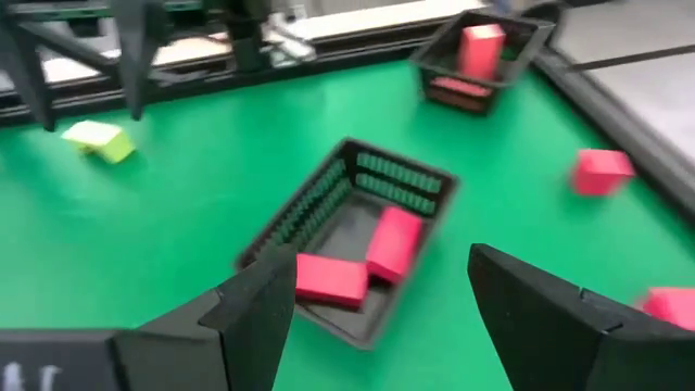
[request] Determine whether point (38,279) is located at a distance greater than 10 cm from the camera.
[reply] yes
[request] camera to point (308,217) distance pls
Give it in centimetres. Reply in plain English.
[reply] Point (308,217) appears at a camera distance of 29.8 cm.
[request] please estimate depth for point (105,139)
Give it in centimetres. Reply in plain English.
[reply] The distance between the lens and point (105,139) is 38.5 cm.
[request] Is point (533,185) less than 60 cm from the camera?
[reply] yes
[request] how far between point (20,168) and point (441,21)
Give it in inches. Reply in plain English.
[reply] Measured point to point, point (20,168) and point (441,21) are 23.1 in apart.
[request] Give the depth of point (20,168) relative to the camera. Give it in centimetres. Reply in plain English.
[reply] Measured from the camera, point (20,168) is 40.7 cm away.
